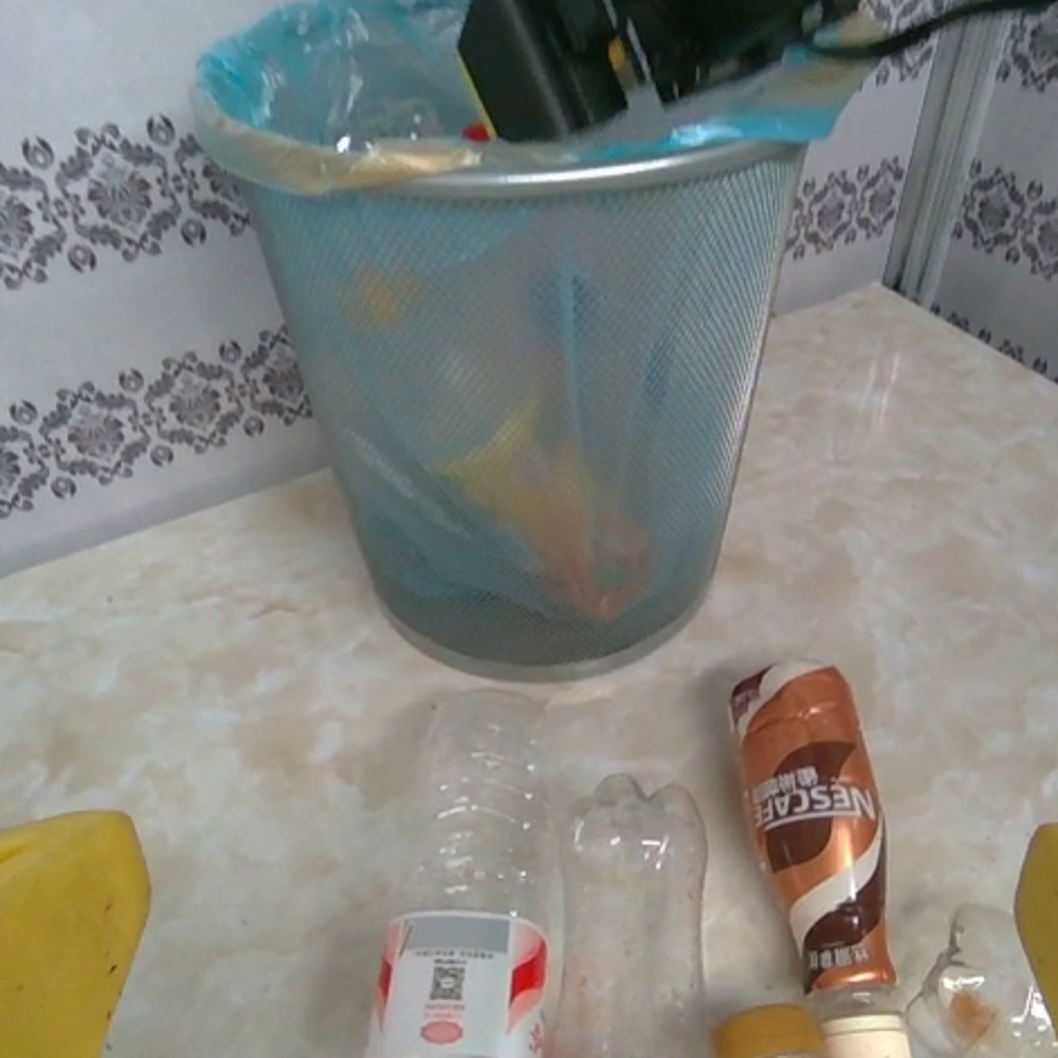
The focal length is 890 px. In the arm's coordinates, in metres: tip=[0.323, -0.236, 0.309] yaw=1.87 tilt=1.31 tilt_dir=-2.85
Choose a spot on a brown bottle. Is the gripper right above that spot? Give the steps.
Brown bottle: pixel (814, 825)
Spot straight below the gripper: below the picture
Offset right in the picture ≈ 0.099 m
Offset up in the picture ≈ 0.147 m
Picture right, in the arm's axes = (cos(yaw), sin(yaw)) = (cos(1.87), sin(1.87)) = (-0.295, 0.956)
Picture up, in the arm's axes = (-sin(yaw), cos(yaw)) = (-0.956, -0.295)
Move = offset right × picture right + offset up × picture up = 0.099 × (-0.295, 0.956) + 0.147 × (-0.956, -0.295) = (-0.170, 0.051) m
Target = tip + move = (0.323, -0.236) + (-0.170, 0.051) = (0.153, -0.185) m
Distance to move = √((-0.170)² + 0.051²) = 0.177 m
Lined up (within 0.02 m)? 0.177 ≥ 0.02, so no
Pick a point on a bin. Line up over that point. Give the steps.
Bin: pixel (520, 376)
Spot straight below the gripper: below the picture
Offset right in the picture ≈ -0.022 m
Offset up in the picture ≈ 0.247 m
Picture right, in the arm's axes = (cos(yaw), sin(yaw)) = (cos(1.87), sin(1.87)) = (-0.295, 0.956)
Picture up, in the arm's axes = (-sin(yaw), cos(yaw)) = (-0.956, -0.295)
Move = offset right × picture right + offset up × picture up = -0.022 × (-0.295, 0.956) + 0.247 × (-0.956, -0.295) = (-0.230, -0.094) m
Target = tip + move = (0.323, -0.236) + (-0.230, -0.094) = (0.093, -0.330) m
Distance to move = √((-0.230)² + (-0.094)²) = 0.248 m
Already lined up (within 0.02 m)? 0.248 ≥ 0.02, so no
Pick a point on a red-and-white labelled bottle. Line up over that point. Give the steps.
Red-and-white labelled bottle: pixel (459, 890)
Spot straight below the gripper: below the picture
Offset right in the picture ≈ -0.048 m
Offset up in the picture ≈ 0.147 m
Picture right, in the arm's axes = (cos(yaw), sin(yaw)) = (cos(1.87), sin(1.87)) = (-0.295, 0.956)
Picture up, in the arm's axes = (-sin(yaw), cos(yaw)) = (-0.956, -0.295)
Move = offset right × picture right + offset up × picture up = -0.048 × (-0.295, 0.956) + 0.147 × (-0.956, -0.295) = (-0.126, -0.089) m
Target = tip + move = (0.323, -0.236) + (-0.126, -0.089) = (0.197, -0.325) m
Distance to move = √((-0.126)² + (-0.089)²) = 0.154 m
Already lined up (within 0.02 m)? 0.154 ≥ 0.02, so no
